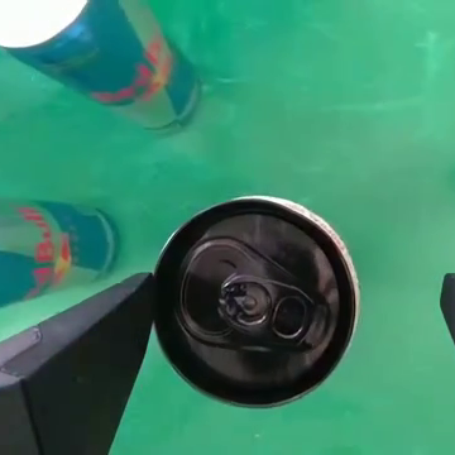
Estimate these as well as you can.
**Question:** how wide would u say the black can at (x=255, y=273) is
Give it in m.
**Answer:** ~0.05m

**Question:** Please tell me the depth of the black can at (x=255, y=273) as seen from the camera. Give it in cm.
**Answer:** ~11cm

